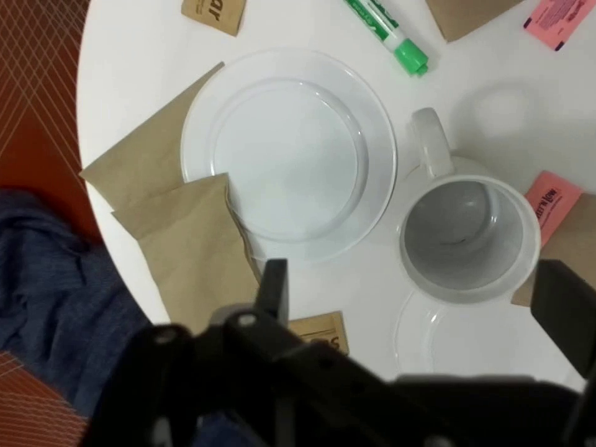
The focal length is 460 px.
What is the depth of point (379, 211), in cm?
39.6
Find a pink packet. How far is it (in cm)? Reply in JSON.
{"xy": [553, 194], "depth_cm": 37.6}
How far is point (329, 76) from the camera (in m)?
0.366
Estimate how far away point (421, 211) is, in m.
0.384
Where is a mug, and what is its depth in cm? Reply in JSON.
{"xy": [467, 230], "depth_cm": 38.2}
